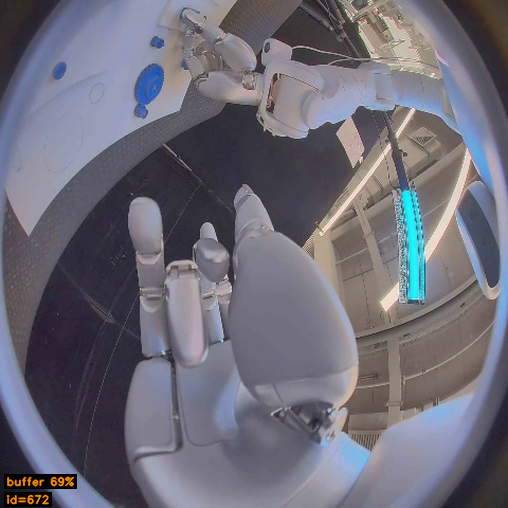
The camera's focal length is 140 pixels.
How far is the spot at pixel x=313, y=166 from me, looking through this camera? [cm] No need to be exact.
100
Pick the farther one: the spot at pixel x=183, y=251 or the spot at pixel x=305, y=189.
spot at pixel x=305, y=189
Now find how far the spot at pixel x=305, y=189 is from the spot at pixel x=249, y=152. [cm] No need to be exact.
51
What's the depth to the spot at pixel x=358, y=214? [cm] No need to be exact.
234
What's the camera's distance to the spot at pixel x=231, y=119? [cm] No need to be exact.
78
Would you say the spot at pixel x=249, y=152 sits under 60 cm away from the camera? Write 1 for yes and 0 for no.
0
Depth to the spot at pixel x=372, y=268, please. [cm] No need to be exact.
222
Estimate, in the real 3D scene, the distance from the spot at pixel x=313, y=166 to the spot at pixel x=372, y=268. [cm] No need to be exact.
242
